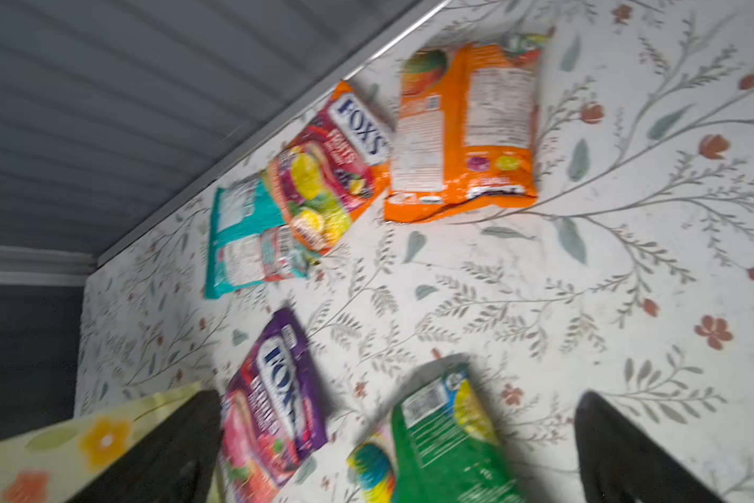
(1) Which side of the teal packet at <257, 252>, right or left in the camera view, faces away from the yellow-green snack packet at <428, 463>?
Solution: Left.
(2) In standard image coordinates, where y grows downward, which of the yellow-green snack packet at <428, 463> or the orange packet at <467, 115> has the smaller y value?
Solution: The orange packet.
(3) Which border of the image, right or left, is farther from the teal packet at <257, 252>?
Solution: Right.
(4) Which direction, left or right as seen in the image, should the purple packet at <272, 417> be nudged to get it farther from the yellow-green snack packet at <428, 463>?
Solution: Left.
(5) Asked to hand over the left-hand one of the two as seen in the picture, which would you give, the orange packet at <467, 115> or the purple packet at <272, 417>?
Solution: The purple packet.
